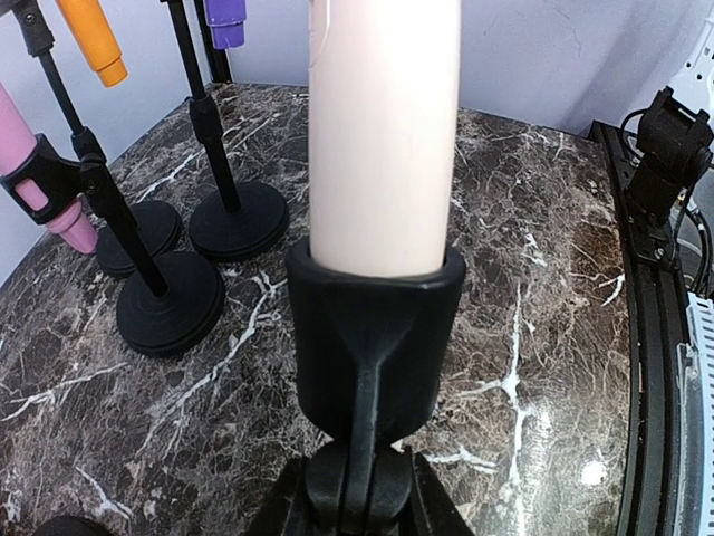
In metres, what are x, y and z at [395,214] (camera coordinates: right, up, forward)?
(0.009, 0.011, 0.074)

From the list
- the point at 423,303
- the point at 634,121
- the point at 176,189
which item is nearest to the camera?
the point at 423,303

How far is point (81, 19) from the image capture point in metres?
0.208

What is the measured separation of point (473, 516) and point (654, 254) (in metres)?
0.329

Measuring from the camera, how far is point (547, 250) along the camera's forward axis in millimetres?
349

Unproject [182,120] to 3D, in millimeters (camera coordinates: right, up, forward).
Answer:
(-278, 250, 569)

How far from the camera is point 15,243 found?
0.396 meters

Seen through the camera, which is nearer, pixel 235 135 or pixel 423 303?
pixel 423 303

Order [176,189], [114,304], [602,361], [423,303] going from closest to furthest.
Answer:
[423,303], [602,361], [114,304], [176,189]

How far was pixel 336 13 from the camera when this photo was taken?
0.210ft

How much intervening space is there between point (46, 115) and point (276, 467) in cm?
53.4

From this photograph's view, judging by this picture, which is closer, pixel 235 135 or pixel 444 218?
pixel 444 218

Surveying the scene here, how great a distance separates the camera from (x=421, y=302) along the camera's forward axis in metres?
0.074

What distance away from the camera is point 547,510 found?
205mm

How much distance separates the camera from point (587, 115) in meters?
0.517

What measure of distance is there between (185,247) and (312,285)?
346 millimetres

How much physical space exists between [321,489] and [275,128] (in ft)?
1.708

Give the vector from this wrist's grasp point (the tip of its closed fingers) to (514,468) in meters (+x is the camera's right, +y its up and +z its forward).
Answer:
(0.116, -0.087, 0.136)

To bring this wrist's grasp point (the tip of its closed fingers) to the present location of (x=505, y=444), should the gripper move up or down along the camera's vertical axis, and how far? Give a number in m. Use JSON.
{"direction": "down", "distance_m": 0.072}

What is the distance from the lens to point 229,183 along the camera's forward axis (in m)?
0.350

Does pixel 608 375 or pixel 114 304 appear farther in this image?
pixel 114 304

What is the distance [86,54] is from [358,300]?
330mm

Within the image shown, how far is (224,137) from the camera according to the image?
0.513m

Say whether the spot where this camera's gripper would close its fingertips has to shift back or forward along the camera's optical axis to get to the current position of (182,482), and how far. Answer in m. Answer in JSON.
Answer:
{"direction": "forward", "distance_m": 0.141}

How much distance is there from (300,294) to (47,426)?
1.133ft

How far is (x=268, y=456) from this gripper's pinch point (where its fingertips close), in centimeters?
18.4

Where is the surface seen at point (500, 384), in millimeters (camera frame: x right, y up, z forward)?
(117, -89, 269)
